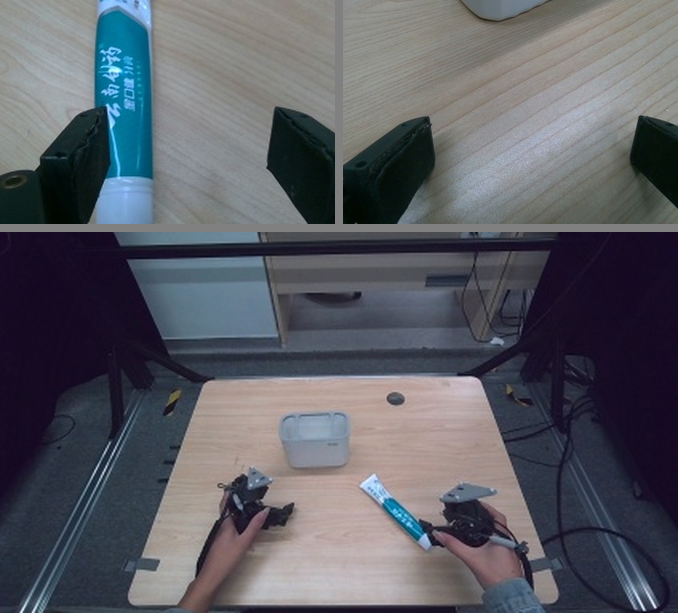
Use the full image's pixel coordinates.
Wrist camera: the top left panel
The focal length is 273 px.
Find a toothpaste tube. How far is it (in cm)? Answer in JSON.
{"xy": [124, 75], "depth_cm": 15.6}
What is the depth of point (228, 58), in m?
0.188
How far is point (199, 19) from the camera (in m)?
0.201
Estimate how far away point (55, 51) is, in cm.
18.8
